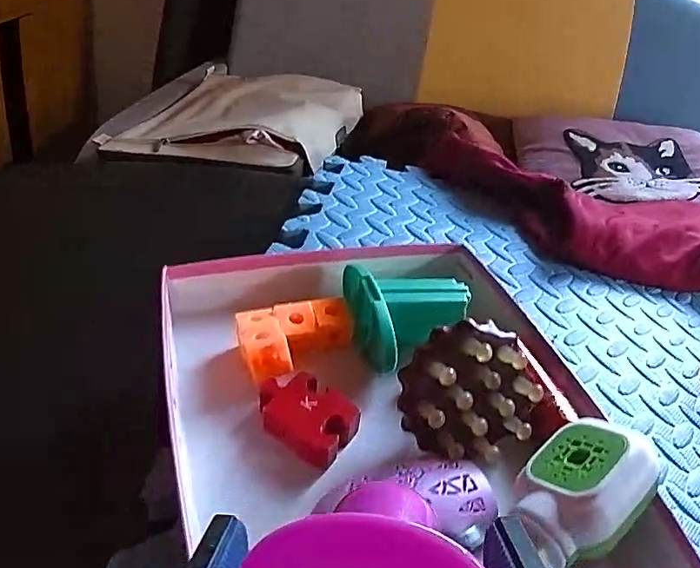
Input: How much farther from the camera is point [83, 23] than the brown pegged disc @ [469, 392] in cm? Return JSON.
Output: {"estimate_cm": 94.0}
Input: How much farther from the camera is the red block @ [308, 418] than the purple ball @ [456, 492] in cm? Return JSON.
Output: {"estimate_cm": 3.8}
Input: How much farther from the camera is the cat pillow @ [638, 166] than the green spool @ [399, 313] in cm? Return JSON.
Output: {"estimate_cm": 48.6}
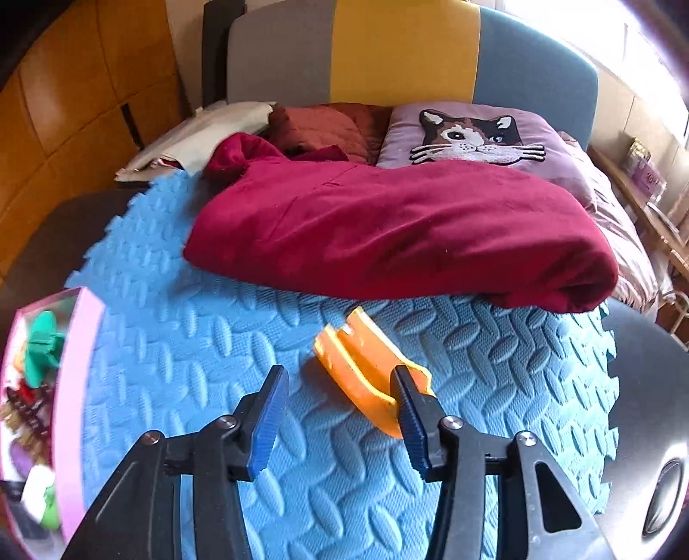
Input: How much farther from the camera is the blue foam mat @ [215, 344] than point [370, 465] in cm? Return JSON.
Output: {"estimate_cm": 3.7}
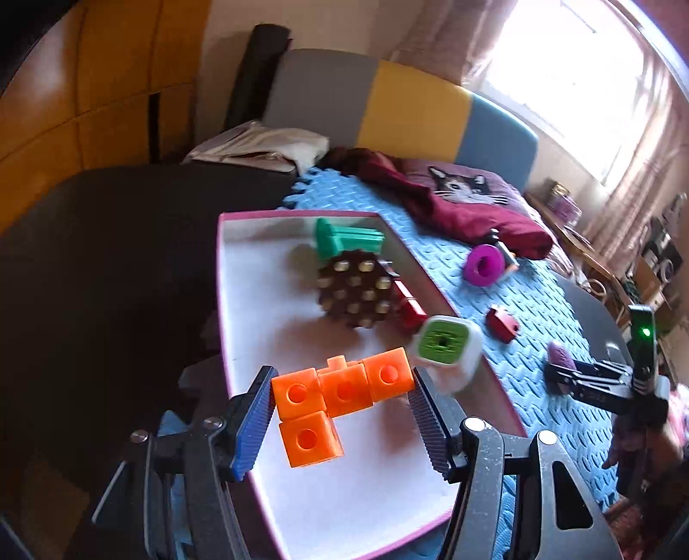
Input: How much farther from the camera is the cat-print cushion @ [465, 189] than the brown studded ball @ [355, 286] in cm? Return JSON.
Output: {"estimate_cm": 52.3}
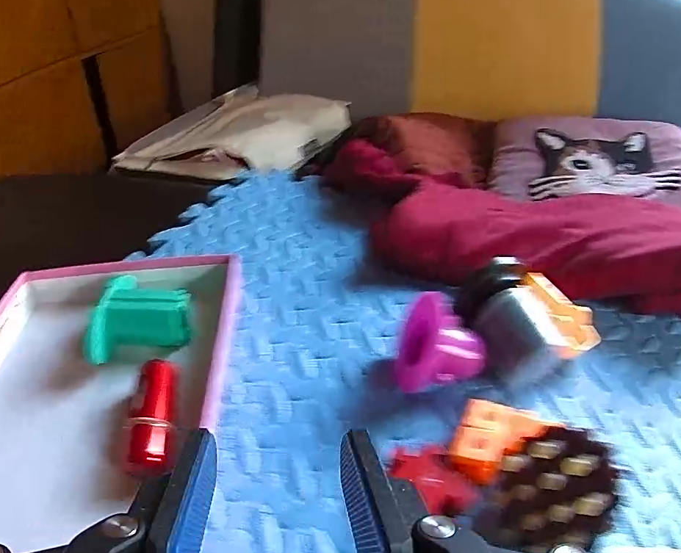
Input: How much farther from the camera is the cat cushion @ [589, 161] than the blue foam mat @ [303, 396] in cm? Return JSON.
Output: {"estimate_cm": 36.7}
